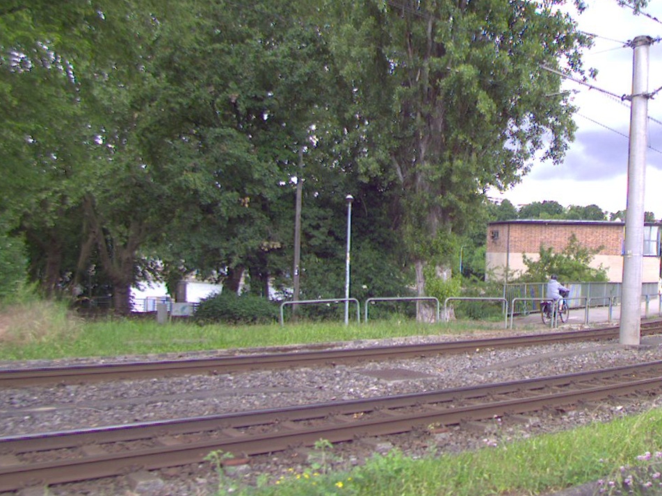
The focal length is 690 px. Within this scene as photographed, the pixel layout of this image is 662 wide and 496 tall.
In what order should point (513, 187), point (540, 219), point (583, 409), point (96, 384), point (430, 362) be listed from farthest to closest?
1. point (540, 219)
2. point (513, 187)
3. point (430, 362)
4. point (96, 384)
5. point (583, 409)

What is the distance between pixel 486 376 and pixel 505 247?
4544 cm

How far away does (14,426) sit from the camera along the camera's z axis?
7.18 metres

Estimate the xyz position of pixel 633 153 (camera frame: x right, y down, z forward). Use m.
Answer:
(6.59, -2.00, 14.43)

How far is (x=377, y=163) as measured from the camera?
23910mm

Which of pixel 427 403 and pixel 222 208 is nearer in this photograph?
pixel 427 403

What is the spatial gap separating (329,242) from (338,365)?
13.2m

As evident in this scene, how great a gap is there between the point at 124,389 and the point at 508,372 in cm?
580

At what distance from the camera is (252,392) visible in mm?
8868

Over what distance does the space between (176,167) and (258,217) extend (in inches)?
113

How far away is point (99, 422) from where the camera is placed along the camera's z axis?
7318 millimetres

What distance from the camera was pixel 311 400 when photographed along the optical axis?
8.61m

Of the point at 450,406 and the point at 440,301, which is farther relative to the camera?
the point at 440,301

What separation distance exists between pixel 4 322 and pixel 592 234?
46238 mm

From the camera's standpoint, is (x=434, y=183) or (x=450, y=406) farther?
(x=434, y=183)

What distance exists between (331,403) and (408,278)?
17.1m

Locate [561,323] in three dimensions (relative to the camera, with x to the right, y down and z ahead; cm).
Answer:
(733, 228, 2110)

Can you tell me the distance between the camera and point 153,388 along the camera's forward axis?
889 cm

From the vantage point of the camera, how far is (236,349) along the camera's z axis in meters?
13.3

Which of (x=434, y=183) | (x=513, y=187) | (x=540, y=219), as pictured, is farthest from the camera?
(x=540, y=219)

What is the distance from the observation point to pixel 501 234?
2165 inches

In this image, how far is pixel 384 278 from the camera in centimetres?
2415

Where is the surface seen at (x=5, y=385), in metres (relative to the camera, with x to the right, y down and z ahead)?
(-3.86, 1.61, 8.86)
